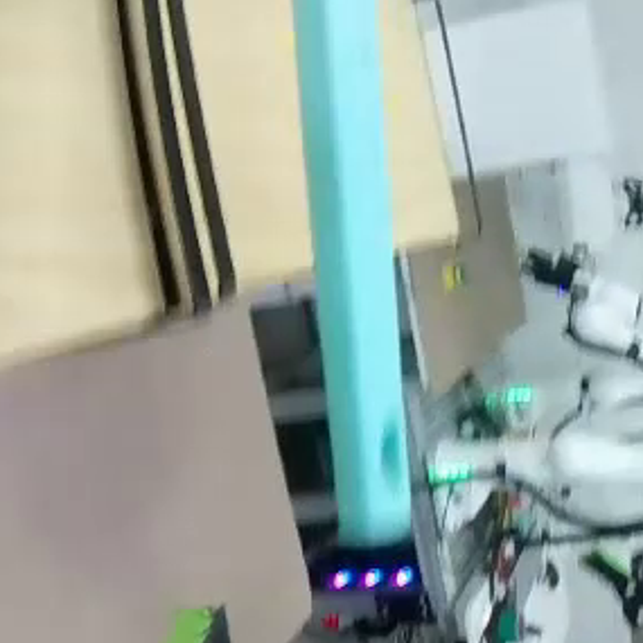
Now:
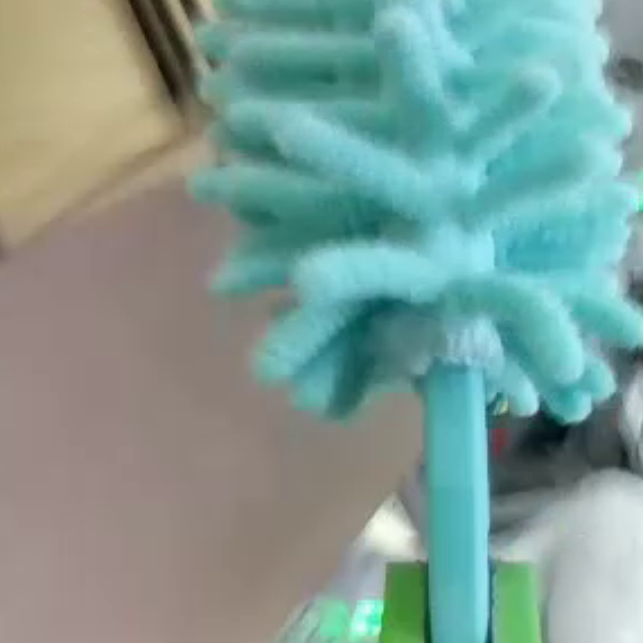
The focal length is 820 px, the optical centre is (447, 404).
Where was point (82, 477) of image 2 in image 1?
out of view
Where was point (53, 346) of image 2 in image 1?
out of view
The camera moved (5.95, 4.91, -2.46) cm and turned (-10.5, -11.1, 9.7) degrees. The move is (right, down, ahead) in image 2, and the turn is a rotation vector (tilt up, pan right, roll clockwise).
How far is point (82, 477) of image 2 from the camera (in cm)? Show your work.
Same point in image 1: out of view, so can't triangulate
Depth by eye ≈ 62.0 cm
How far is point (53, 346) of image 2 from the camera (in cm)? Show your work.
Same point in image 1: out of view, so can't triangulate
Depth by eye ≈ 61.7 cm
